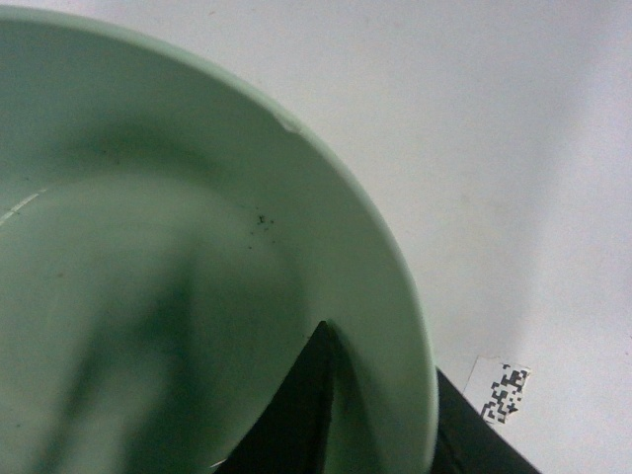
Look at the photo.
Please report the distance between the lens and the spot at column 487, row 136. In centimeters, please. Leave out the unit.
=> 11.7
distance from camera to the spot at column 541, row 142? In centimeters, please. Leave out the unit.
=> 11.7
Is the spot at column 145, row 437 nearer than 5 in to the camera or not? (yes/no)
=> yes
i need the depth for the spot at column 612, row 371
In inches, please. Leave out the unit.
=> 4.6
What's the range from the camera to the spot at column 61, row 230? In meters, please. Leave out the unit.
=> 0.100
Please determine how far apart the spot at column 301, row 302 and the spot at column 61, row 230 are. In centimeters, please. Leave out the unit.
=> 6.4
